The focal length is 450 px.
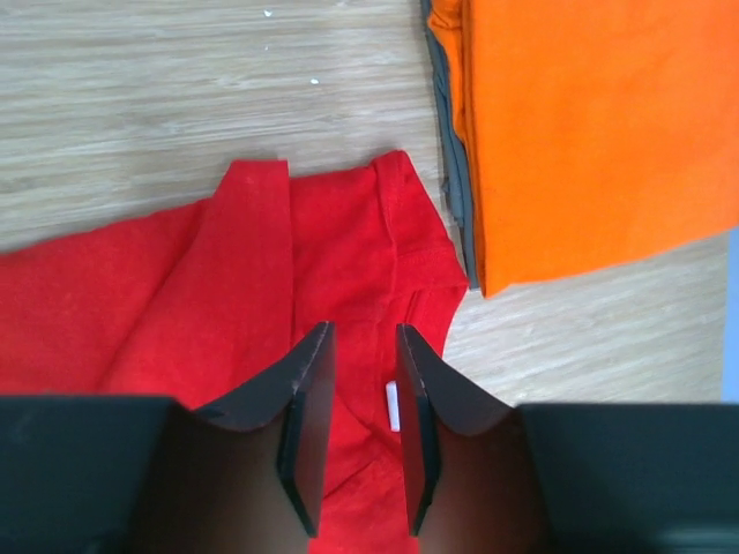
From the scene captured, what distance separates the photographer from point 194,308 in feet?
0.73

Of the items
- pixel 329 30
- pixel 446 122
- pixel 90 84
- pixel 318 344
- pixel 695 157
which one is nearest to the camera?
pixel 318 344

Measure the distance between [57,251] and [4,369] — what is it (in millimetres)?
59

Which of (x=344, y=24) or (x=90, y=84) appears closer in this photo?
(x=90, y=84)

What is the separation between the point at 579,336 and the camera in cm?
30.7

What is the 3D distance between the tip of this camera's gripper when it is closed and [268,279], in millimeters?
97

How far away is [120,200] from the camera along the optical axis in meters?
0.21

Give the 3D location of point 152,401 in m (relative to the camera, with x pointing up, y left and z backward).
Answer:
(-0.010, 0.017, -0.035)

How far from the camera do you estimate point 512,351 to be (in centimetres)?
29.3

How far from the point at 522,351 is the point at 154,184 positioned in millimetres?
237

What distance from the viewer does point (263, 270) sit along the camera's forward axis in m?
0.23

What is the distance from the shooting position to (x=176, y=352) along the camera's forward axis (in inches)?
8.77

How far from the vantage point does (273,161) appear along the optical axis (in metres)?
0.22

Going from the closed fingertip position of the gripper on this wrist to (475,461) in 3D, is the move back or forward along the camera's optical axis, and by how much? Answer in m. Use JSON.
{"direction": "back", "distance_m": 0.100}

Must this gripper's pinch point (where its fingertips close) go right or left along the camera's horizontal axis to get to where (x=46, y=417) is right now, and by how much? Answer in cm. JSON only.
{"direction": "left", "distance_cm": 2.2}

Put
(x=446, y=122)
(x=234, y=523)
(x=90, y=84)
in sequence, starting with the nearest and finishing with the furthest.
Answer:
(x=234, y=523) → (x=90, y=84) → (x=446, y=122)

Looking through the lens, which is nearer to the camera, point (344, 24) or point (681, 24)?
point (344, 24)

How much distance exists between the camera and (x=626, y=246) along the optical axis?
0.879 ft

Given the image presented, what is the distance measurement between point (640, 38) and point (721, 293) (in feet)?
0.69

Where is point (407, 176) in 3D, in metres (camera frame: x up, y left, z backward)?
(0.054, -0.019, -0.243)

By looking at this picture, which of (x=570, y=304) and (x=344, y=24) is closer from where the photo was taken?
(x=344, y=24)

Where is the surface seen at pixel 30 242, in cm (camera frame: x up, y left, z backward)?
(1.5, 15.3, -20.1)

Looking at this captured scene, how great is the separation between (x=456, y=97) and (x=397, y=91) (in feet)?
0.10

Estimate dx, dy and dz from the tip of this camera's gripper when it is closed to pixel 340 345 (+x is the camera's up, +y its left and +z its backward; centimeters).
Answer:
(-2.0, 1.4, -9.8)

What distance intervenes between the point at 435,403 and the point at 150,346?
0.600ft

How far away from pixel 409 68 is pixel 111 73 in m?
0.14

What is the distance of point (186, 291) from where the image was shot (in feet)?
0.72
